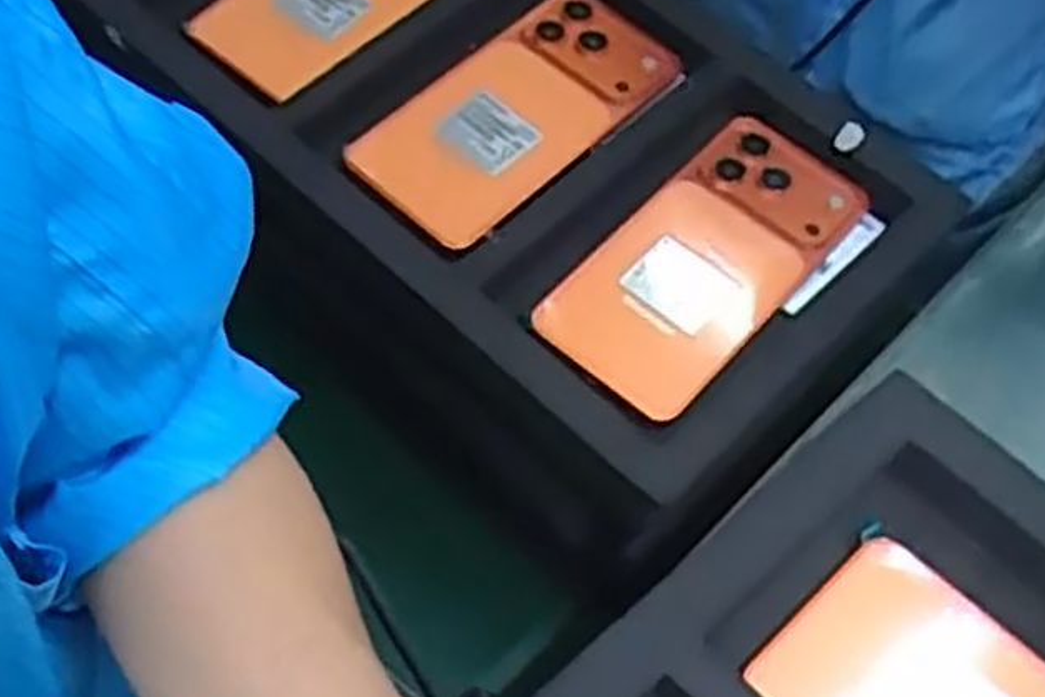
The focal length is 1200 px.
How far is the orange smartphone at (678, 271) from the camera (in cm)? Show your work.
Opposite edges: (813, 155), (591, 380)
Physical size parallel to the image plane ≈ 14.2 cm
Apparent size = √((813 − 591)² + (380 − 155)²) = 316 px
Distance = focal length × physical size / apparent size = 1200 × 14.2 / 316 = 53.9 cm
